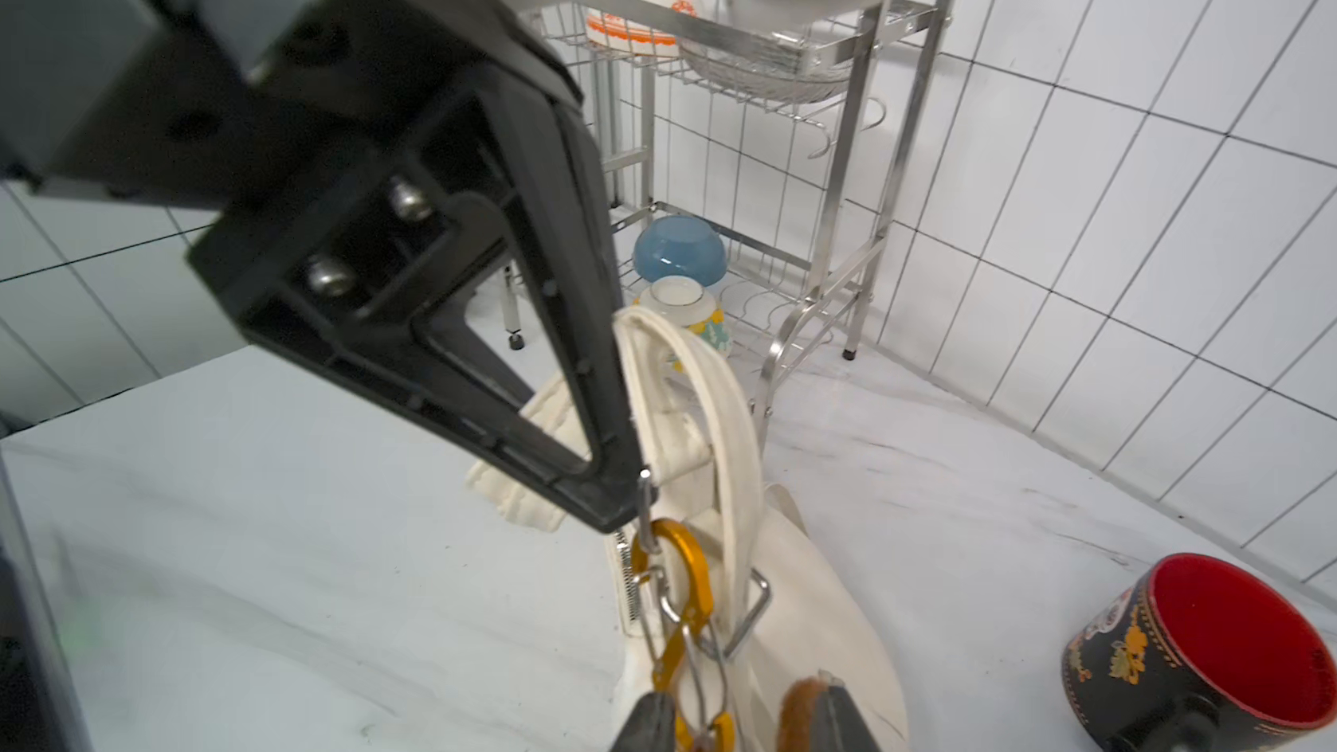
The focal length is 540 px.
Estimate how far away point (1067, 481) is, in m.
0.55
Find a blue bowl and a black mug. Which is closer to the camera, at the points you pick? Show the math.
Blue bowl: at (676, 246), depth ~ 60.6 cm
Black mug: at (1175, 687), depth ~ 31.8 cm
Compare the depths: 31.8 < 60.6
Answer: black mug
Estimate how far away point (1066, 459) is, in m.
0.56
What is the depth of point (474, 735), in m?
0.34
